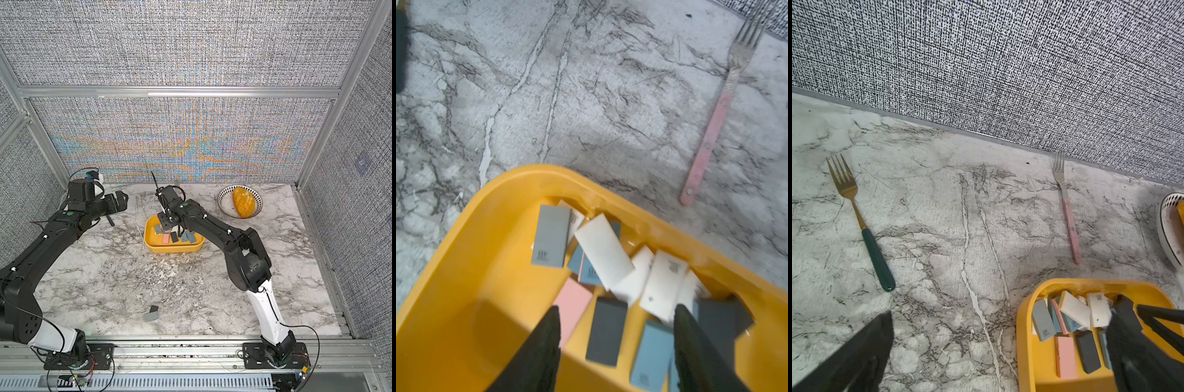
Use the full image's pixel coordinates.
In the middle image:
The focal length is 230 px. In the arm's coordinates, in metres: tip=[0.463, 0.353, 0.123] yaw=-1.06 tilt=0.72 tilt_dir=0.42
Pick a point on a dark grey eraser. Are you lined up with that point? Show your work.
Dark grey eraser: at (606, 332)
Spot straight below the gripper: (611, 289)
Gap right in the picture ≈ -0.004 m
Gap up in the picture ≈ -0.028 m
Picture right, in the arm's axes = (cos(yaw), sin(yaw)) = (cos(-1.06), sin(-1.06)) = (0.489, -0.872)
Picture up, in the arm's axes = (-sin(yaw), cos(yaw)) = (0.872, 0.489)
Move = gap right × picture right + gap up × picture up = -0.004 × (0.489, -0.872) + (-0.028) × (0.872, 0.489) = (-0.026, -0.010) m
Target = tip + move = (0.463, 0.353) + (-0.026, -0.010) = (0.437, 0.343) m
Length of the move = √((-0.026)² + (-0.010)²) = 0.028 m
Lined up (within 0.02 m)? 0.028 ≥ 0.02, so no
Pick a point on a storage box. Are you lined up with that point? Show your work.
Storage box: at (436, 327)
Spot straight below the gripper: (611, 289)
Gap right in the picture ≈ -0.116 m
Gap up in the picture ≈ -0.020 m
Picture right, in the arm's axes = (cos(yaw), sin(yaw)) = (cos(-1.06), sin(-1.06)) = (0.489, -0.872)
Picture up, in the arm's axes = (-sin(yaw), cos(yaw)) = (0.872, 0.489)
Move = gap right × picture right + gap up × picture up = -0.116 × (0.489, -0.872) + (-0.020) × (0.872, 0.489) = (-0.074, 0.091) m
Target = tip + move = (0.463, 0.353) + (-0.074, 0.091) = (0.389, 0.444) m
Length of the move = √((-0.074)² + 0.091²) = 0.117 m
Lined up (within 0.02 m)? 0.117 ≥ 0.02, so no
